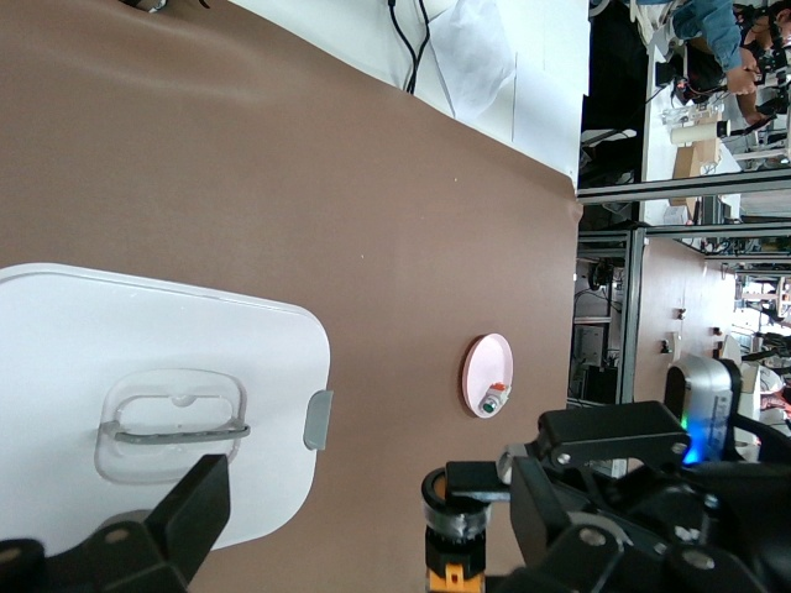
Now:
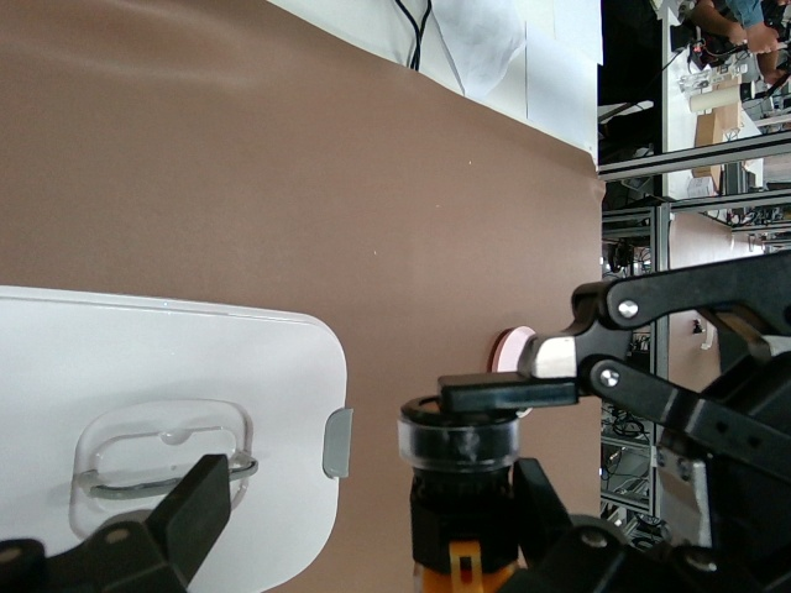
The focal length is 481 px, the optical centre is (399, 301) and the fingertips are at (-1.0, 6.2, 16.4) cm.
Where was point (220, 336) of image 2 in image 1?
[223, 319]
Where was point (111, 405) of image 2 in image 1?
[132, 370]
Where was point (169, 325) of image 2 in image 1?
[180, 306]
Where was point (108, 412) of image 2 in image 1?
[129, 374]
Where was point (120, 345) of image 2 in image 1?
[142, 320]
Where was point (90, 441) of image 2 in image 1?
[114, 397]
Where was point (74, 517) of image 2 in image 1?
[98, 458]
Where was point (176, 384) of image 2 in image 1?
[185, 356]
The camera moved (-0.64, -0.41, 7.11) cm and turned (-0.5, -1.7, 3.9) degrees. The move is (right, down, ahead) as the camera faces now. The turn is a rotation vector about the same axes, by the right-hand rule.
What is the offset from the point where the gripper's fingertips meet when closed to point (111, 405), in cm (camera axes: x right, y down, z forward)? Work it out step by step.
Same point in image 1: (132, 370)
Lens distortion: small
Without the rotation = (132, 370) rotated by (0.5, 1.7, -3.9) degrees = (156, 382)
Disparity in x = 156 − 111 = 45 px
Pixels from centre = 156 − 399 = -243 px
Depth = (focal length × move right − pixels from centre × move ahead) ÷ disparity = (481 × (-0.64) − (-243) × 7.11) ÷ 45 = (-307.84 − (-1727.73)) ÷ 45 = 1419.89 ÷ 45 = 31.6 cm
Right of the camera ≈ -19.1 cm
Down from the camera ≈ 6.9 cm
From the fingertips = (right, down, depth) − fingertips = (-19.1, 6.9, 31.6) − (-1.0, 6.2, 16.4) = (-18.1, 0.7, 15.2) cm
Is that point where the fingertips would close? no
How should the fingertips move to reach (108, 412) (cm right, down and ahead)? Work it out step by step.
Same point in image 1: (129, 374)
Lens distortion: small
Without the rotation = (129, 374) rotated by (0.5, 1.7, -3.9) degrees = (153, 386)
Disparity in x = 153 − 108 = 45 px
Pixels from centre = 153 − 399 = -246 px
Depth = (focal length × move right − pixels from centre × move ahead) ÷ disparity = (481 × (-0.64) − (-246) × 7.11) ÷ 45 = (-307.84 − (-1749.06)) ÷ 45 = 1441.22 ÷ 45 = 32.0 cm
Right of the camera ≈ -19.6 cm
Down from the camera ≈ 7.4 cm
From the fingertips = (right, down, depth) − fingertips = (-19.6, 7.4, 32.0) − (-1.0, 6.2, 16.4) = (-18.6, 1.2, 15.6) cm
Is that point where the fingertips would close? no
